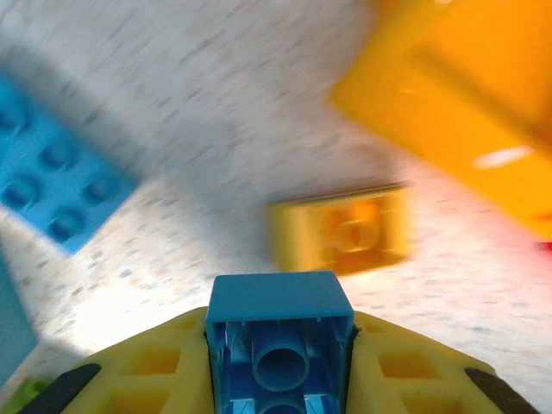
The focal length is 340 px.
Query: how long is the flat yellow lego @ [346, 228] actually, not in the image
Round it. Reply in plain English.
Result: At full length, the flat yellow lego @ [346, 228] measures close to 6 cm.
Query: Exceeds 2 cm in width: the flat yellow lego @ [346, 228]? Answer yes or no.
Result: Yes.
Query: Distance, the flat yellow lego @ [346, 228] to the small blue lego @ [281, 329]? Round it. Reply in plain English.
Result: The flat yellow lego @ [346, 228] and the small blue lego @ [281, 329] sit about 6 cm from each other.
